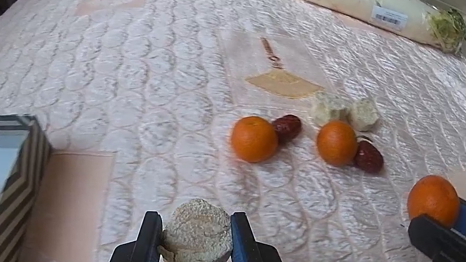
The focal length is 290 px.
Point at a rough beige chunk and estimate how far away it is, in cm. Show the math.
Pixel: (196, 248)
Opposite edges: (165, 224), (229, 256)
Span in pixels = √((229 − 165)² + (256 − 224)²) = 72 px
Physical span ≈ 2.8 cm
Depth = focal length × physical span ÷ span in pixels = 290 × 2.8 ÷ 72 = 11.3 cm
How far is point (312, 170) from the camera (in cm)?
19.8
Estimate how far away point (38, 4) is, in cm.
39.2
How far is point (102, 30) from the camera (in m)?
0.316
